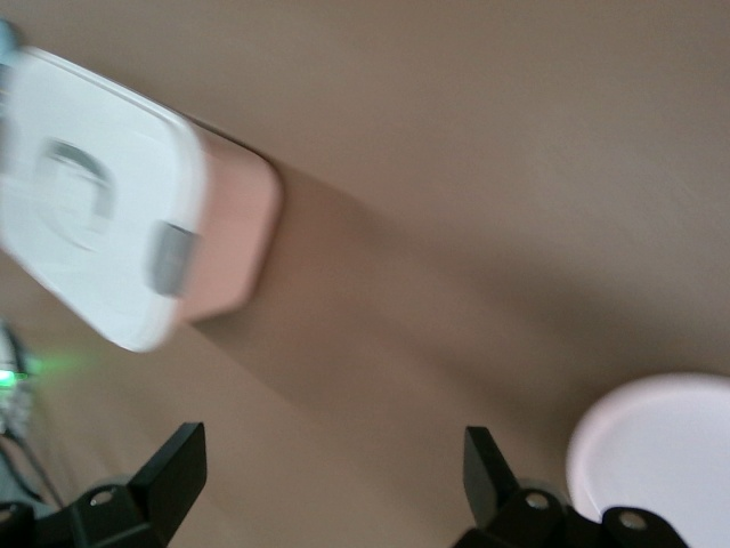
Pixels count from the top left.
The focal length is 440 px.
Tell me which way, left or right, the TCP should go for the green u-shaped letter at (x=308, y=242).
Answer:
I don't see a green u-shaped letter.
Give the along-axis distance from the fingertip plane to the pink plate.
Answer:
0.173 metres
